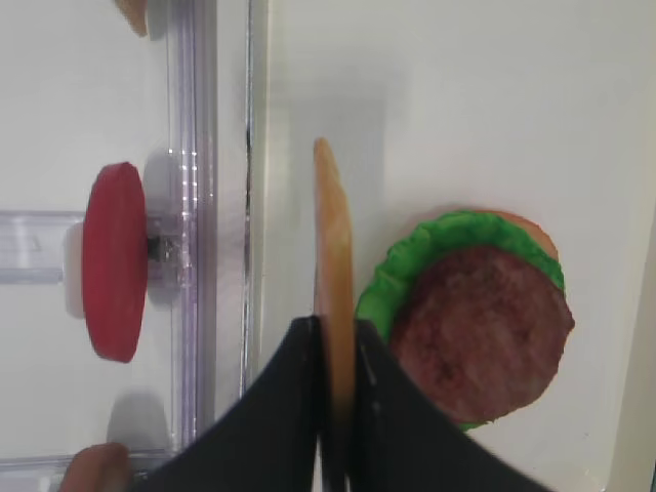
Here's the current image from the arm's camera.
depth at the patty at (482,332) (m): 0.231
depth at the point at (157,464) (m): 0.265
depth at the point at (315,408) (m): 0.097
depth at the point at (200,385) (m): 0.261
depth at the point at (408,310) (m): 0.230
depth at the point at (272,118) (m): 0.249
